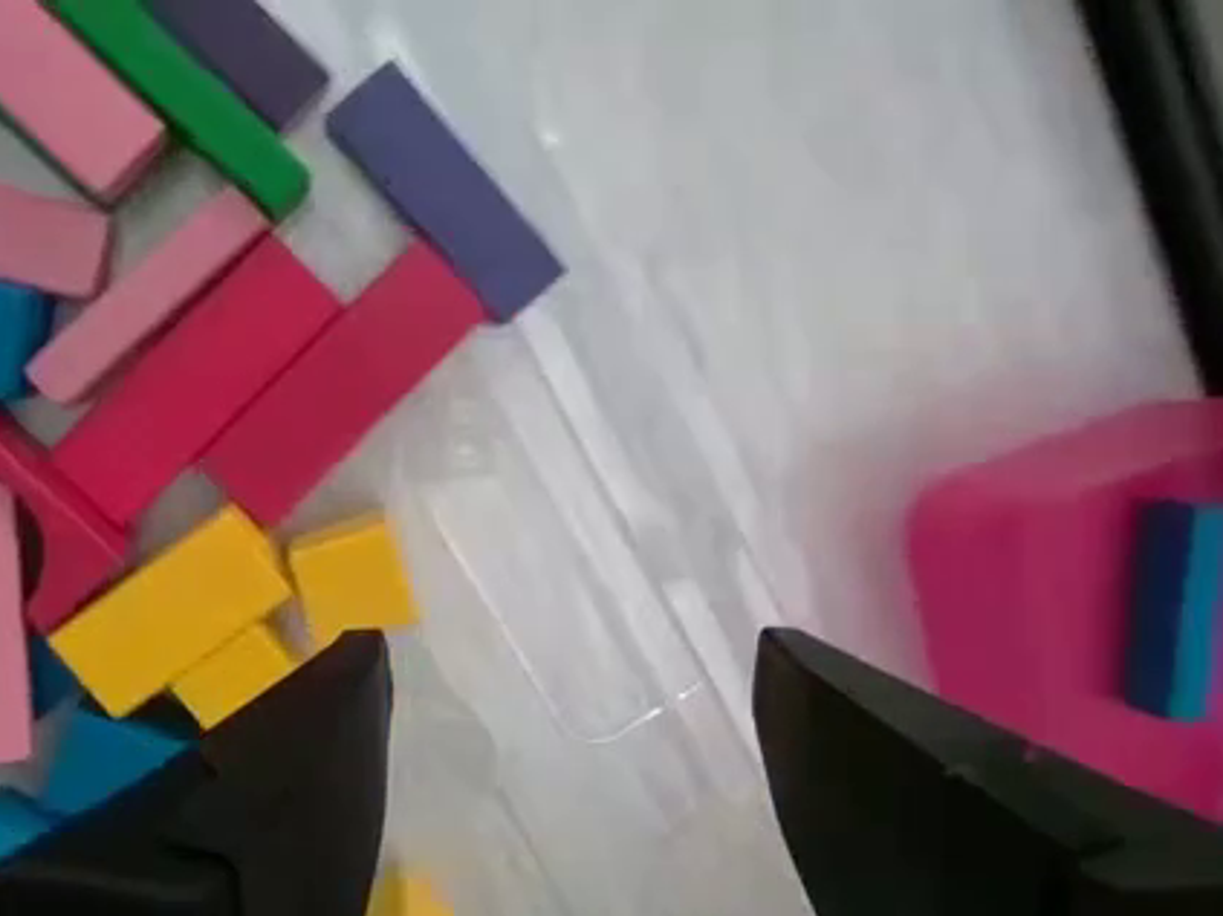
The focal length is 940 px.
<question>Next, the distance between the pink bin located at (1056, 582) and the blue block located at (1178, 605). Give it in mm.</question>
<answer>36</answer>
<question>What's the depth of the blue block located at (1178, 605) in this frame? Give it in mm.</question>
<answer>312</answer>
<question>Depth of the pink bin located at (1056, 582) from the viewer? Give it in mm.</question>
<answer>335</answer>
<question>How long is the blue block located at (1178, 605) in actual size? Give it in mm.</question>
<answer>75</answer>
